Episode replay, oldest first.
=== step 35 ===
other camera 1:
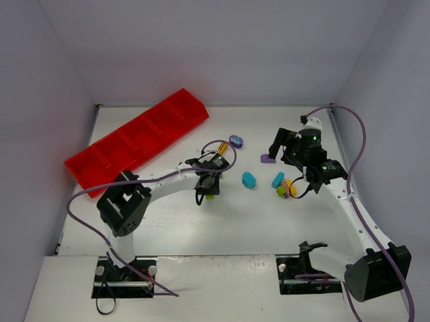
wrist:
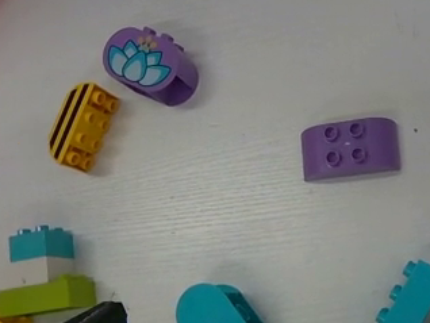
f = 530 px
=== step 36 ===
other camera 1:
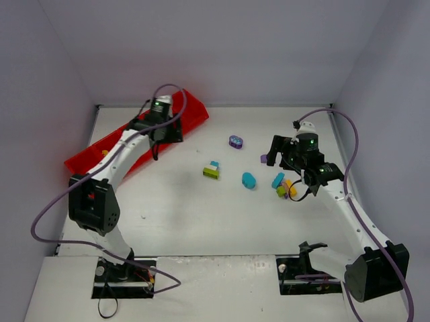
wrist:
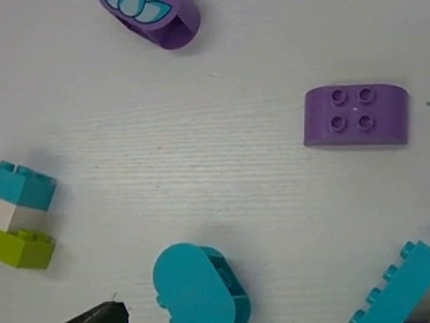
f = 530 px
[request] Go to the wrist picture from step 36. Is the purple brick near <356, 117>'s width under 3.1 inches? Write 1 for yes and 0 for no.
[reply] 1
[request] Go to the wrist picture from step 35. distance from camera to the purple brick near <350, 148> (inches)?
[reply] 13.0 inches
